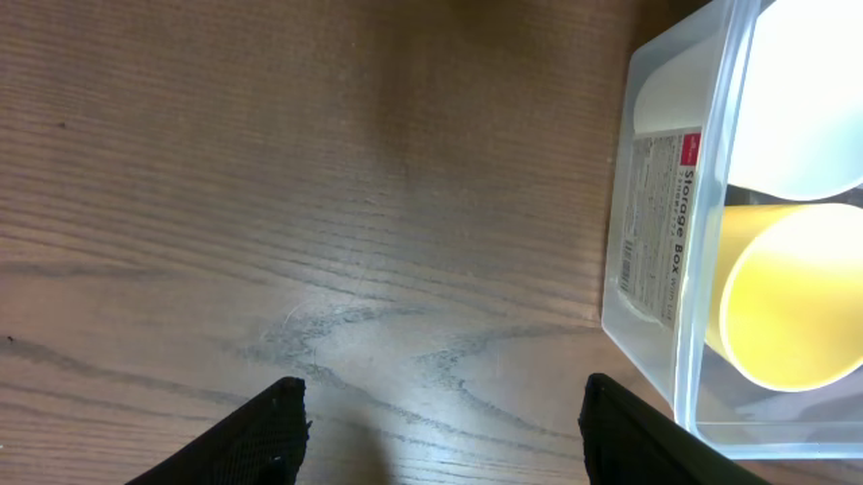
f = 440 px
gripper translation to the white cup near (798, 139)	14.2 centimetres right, then 3.4 centimetres up, then 9.9 centimetres forward.
remaining stroke from fingertips to the yellow cup near (786, 305)	9.6 centimetres.
the yellow cup near (786, 305) offset from gripper (L/R)	16.2 centimetres right.
